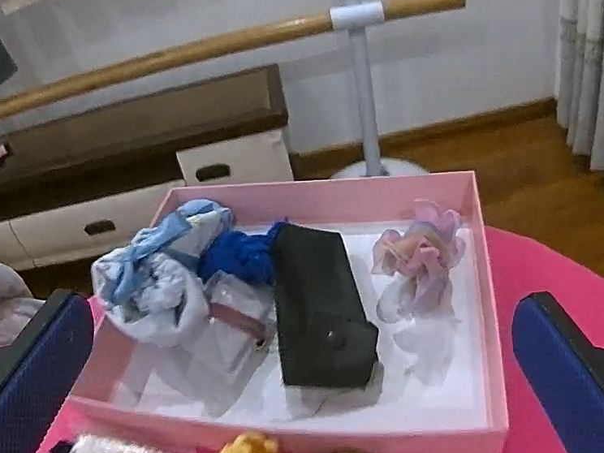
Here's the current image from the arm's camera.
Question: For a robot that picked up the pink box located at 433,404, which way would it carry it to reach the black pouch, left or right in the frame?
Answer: left

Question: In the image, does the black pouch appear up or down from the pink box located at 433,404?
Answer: up

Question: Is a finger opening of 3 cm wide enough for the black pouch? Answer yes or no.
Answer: no

